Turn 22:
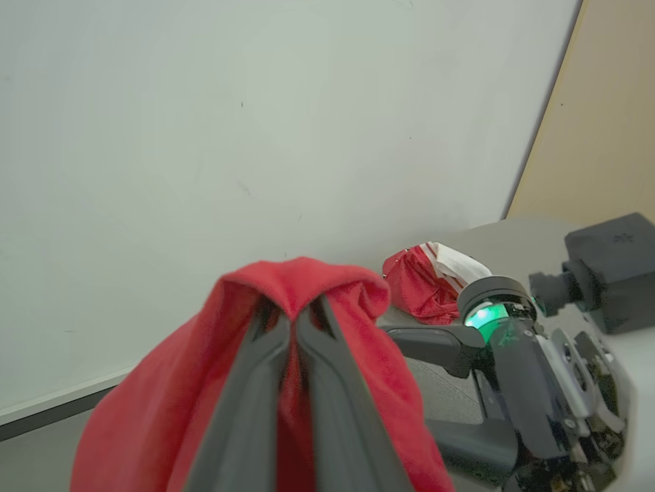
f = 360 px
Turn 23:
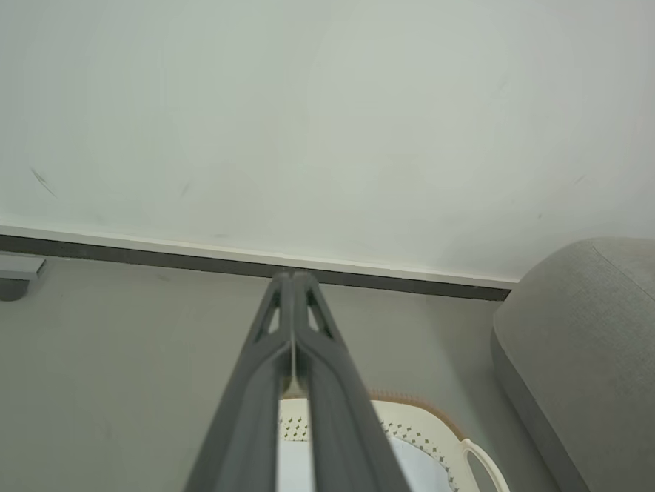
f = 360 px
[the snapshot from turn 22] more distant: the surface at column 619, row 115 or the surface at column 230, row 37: The surface at column 619, row 115
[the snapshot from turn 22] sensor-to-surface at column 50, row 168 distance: 19.2 inches
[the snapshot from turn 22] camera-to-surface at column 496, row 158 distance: 52.5 inches
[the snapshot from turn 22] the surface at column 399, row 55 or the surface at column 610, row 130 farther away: The surface at column 610, row 130
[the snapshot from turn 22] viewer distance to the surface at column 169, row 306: 28.2 inches
